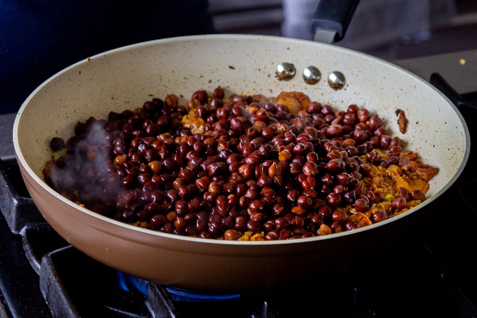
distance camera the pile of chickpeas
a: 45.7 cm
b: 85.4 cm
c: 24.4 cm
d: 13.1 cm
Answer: a: 45.7 cm
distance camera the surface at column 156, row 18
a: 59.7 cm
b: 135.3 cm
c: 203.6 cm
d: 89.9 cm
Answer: a: 59.7 cm
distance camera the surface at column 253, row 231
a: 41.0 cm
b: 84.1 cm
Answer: a: 41.0 cm
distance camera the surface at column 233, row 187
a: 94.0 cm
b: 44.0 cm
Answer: b: 44.0 cm
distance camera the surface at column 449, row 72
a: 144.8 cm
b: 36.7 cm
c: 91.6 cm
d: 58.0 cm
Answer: d: 58.0 cm
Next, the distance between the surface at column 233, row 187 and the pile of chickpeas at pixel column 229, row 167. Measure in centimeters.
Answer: 2.2 cm
